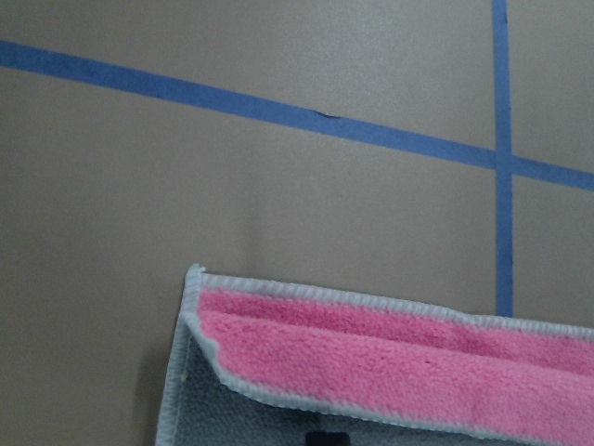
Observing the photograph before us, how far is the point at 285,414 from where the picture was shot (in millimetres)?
167

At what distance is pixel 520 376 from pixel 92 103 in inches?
8.21

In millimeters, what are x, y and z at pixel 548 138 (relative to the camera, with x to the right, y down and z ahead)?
(135, -46, 232)

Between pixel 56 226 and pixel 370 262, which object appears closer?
pixel 56 226

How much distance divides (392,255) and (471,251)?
43mm

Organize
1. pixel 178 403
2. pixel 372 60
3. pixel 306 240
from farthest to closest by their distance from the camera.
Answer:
1. pixel 372 60
2. pixel 306 240
3. pixel 178 403

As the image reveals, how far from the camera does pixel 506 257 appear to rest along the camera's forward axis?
0.21 m

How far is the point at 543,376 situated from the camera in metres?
0.19

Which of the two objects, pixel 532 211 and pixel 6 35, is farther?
pixel 532 211

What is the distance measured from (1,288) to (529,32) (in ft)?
0.93

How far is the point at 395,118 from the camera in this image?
0.21m

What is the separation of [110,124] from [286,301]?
0.325 ft

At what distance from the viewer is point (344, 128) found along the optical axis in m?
0.20

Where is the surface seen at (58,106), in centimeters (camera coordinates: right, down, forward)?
(-9.1, -4.5, 16.5)

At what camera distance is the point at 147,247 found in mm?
166

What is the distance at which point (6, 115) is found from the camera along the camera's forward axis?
0.523 ft

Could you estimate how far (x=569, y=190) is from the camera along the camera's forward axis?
23.0 cm

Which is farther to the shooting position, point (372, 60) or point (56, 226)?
point (372, 60)

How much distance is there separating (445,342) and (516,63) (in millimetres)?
156

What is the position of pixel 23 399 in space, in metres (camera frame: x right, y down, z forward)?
(-0.094, 0.060, 0.147)

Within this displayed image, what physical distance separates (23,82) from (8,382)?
109 mm

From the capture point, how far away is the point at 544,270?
217 mm

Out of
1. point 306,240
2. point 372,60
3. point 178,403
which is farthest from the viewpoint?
point 372,60
